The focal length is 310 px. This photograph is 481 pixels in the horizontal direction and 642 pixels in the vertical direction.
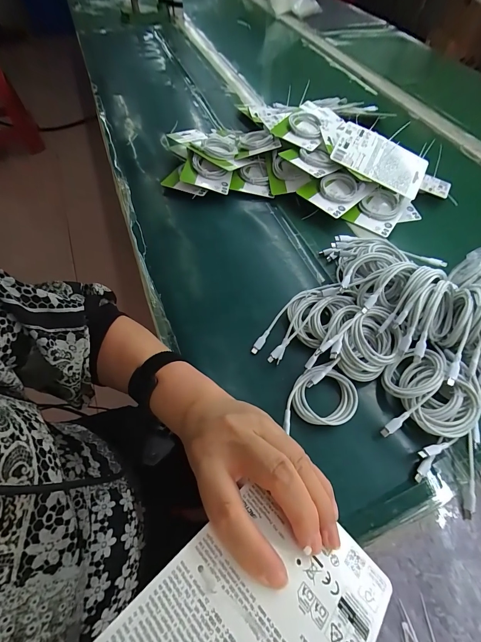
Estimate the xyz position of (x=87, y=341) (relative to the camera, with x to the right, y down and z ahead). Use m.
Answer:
(-0.158, 0.021, 0.315)

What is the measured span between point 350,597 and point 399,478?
22.7 cm

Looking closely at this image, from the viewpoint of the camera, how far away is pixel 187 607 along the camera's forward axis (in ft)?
0.487

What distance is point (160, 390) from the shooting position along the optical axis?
11.16 inches

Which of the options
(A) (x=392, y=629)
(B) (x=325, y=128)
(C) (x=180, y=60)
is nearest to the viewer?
(A) (x=392, y=629)

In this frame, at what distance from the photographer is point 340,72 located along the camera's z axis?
1011 mm

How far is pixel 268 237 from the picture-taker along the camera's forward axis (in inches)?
23.33

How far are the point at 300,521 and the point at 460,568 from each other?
27.3 cm

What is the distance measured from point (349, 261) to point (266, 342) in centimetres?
21.1

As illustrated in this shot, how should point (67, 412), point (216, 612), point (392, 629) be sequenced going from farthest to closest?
point (67, 412) > point (392, 629) > point (216, 612)

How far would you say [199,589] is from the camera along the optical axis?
0.155m

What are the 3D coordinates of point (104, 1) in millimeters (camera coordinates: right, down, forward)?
(-550, -1293, 1236)

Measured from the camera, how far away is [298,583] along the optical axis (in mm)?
169

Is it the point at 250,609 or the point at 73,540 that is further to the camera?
the point at 73,540

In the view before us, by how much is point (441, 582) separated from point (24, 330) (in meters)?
0.467

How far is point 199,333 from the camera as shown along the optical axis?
47.1 centimetres

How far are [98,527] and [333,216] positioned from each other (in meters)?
0.602

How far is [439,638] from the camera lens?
0.929 feet

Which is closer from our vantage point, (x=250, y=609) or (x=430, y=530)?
(x=250, y=609)

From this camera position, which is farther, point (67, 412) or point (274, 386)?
point (67, 412)

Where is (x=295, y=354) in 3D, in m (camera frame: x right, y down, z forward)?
(0.080, 0.049, 0.442)

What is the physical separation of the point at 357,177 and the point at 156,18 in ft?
4.203

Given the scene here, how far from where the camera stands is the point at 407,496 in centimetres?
34.8
